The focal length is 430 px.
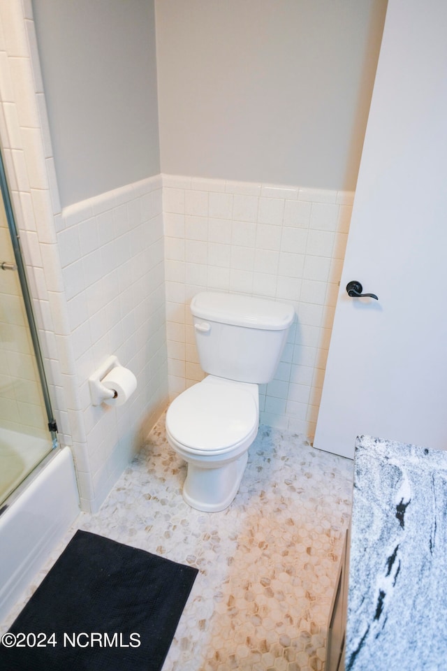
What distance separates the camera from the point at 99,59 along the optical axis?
1435 millimetres

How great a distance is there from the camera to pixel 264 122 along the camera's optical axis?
1.75m

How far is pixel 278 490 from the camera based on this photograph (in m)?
1.99

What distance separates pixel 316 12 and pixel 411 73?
0.42 meters

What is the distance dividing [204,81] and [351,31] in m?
0.57

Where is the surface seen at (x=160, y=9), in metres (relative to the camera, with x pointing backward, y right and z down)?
(-1.68, -0.25, -1.27)

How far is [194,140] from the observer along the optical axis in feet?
6.11

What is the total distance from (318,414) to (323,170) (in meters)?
1.15

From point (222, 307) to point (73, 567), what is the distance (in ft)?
3.85

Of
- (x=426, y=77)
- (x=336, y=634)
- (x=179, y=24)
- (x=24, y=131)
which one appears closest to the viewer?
(x=336, y=634)

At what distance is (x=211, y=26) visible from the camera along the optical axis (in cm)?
165

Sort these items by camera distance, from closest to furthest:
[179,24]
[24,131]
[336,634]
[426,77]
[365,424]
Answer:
[336,634] → [24,131] → [426,77] → [179,24] → [365,424]

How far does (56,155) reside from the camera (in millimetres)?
1294

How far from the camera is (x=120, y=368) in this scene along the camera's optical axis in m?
1.73

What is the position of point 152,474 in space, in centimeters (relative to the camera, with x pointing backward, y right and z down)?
(-203, -33, 65)

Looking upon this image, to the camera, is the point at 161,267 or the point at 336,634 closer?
the point at 336,634

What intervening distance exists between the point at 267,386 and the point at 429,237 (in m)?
1.05

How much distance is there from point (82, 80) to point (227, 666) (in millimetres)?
1901

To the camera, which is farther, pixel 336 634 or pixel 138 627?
pixel 138 627

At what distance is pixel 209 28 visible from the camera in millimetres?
1657

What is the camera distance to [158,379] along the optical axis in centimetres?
230

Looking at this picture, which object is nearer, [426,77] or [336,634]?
[336,634]

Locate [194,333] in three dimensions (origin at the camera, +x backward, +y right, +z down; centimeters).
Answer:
(-204, -14, -1)
